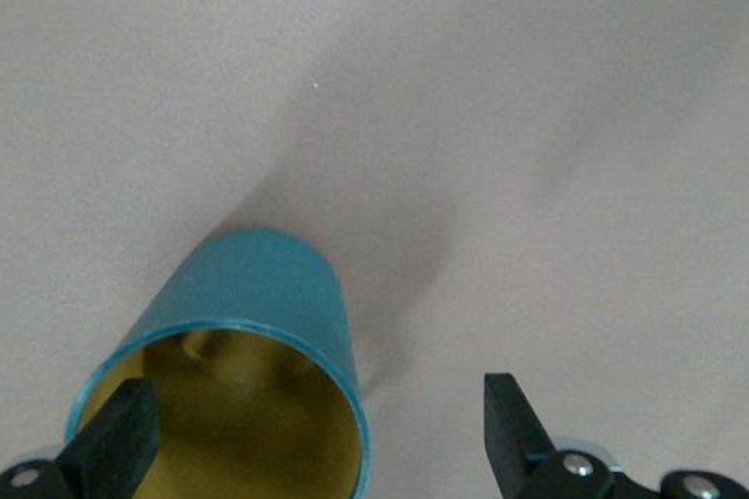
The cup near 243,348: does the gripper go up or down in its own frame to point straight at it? For pointing at the cup near 243,348, the required vertical shift in the end effector's frame is down.
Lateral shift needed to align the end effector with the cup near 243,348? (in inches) The side offset from the fingertips to the cup near 243,348 works out to 1.5 in to the left.
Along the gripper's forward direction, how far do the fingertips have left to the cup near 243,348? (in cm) The cup near 243,348 lies ahead of the gripper tips, along the gripper axis, by 7.4 cm.
